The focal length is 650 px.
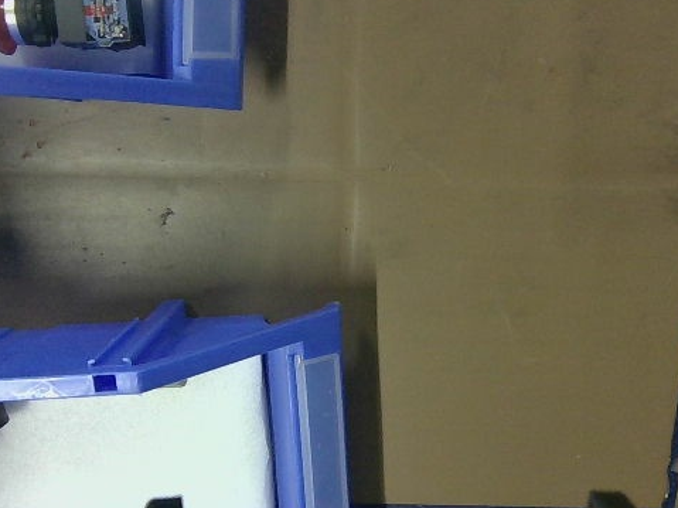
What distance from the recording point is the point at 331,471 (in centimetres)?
39.0

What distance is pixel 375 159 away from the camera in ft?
1.376

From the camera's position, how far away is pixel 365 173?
421 millimetres

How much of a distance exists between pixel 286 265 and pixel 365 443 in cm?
13.8

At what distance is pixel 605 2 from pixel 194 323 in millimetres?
323

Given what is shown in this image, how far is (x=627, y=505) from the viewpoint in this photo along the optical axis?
5.30 inches

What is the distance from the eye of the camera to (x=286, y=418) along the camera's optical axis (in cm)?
38.8

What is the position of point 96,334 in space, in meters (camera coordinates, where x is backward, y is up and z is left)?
(-0.394, -0.049, 0.146)

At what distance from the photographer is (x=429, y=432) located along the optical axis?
0.454 meters

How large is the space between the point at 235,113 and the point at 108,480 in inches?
9.97

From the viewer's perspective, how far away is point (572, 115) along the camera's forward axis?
1.366 feet

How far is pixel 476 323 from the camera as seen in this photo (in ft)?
1.444

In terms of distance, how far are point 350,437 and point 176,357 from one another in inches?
7.14

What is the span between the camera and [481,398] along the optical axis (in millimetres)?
450

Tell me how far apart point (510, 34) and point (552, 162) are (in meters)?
0.084

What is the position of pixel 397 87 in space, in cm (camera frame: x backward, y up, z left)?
(-41.2, 10.4, -3.6)

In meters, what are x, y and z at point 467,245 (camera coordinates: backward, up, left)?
(-0.430, 0.006, -0.085)

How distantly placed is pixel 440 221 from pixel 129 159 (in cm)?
20.3
